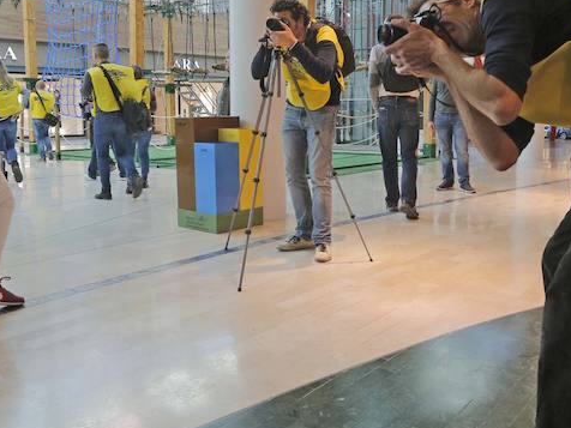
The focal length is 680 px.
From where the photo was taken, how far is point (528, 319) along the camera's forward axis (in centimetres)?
310

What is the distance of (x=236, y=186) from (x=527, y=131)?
3910 mm

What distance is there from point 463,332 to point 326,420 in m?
1.03

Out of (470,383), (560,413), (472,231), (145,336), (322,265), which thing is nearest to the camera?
(560,413)

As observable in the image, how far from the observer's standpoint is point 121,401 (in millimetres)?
2267

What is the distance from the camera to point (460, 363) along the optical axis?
2.56 metres

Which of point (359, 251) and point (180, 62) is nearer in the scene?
point (359, 251)

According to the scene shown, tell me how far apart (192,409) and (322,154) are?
2489 millimetres

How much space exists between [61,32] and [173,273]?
60.5 feet

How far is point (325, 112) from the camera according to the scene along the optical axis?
4353 mm

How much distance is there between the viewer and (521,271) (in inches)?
158

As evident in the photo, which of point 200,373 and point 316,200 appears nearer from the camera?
point 200,373

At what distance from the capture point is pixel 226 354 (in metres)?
2.68

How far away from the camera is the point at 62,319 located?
10.3 ft

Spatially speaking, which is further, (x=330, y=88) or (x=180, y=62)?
(x=180, y=62)

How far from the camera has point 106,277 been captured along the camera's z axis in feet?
12.8

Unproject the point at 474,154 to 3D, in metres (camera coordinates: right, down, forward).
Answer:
(3.70, -1.17, 13.25)

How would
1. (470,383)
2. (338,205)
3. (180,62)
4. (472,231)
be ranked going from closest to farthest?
(470,383)
(472,231)
(338,205)
(180,62)

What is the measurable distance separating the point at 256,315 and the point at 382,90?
362 centimetres

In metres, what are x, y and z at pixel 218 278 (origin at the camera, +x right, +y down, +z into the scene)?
(-0.37, 0.37, 3.85)

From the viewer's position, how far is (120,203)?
6.82m

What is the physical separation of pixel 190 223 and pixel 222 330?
254 centimetres

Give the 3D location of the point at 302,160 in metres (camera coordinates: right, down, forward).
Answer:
(0.12, -0.36, 4.56)
